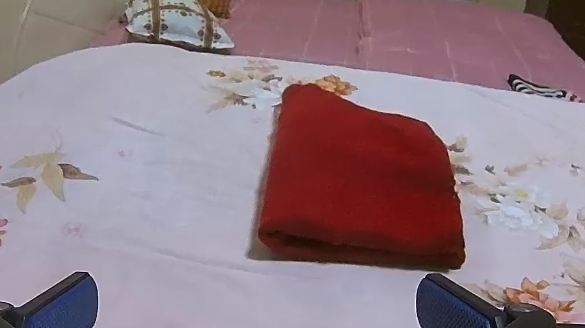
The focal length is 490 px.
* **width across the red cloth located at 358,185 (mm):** 213
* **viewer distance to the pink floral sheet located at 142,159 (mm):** 608
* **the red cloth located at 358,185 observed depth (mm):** 508
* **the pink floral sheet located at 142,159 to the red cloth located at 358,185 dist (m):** 0.28
